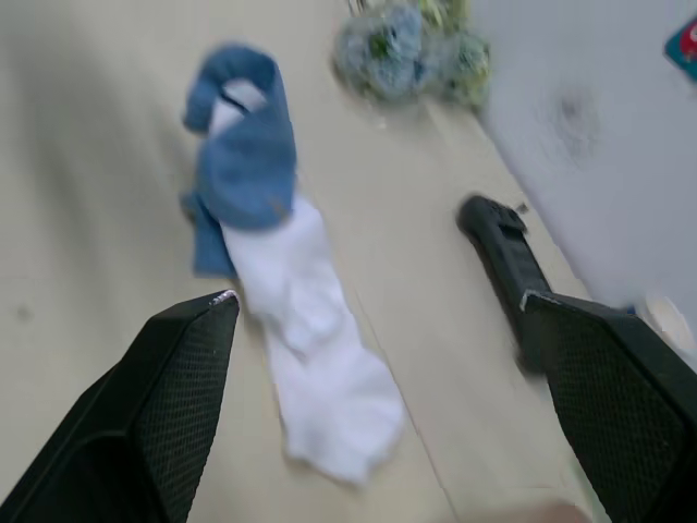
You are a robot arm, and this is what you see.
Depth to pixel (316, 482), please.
264mm
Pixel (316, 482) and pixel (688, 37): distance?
625mm
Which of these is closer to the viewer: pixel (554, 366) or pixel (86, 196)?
pixel (554, 366)
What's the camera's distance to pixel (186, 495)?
72mm
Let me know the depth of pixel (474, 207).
482mm
